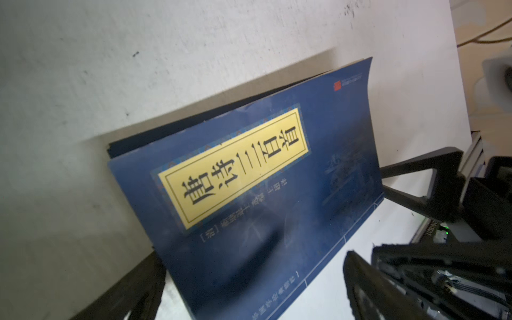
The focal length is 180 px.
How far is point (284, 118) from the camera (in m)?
0.117
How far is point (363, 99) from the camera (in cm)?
15.6
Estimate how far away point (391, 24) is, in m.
0.223
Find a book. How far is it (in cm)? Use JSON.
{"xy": [250, 193], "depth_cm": 10.9}
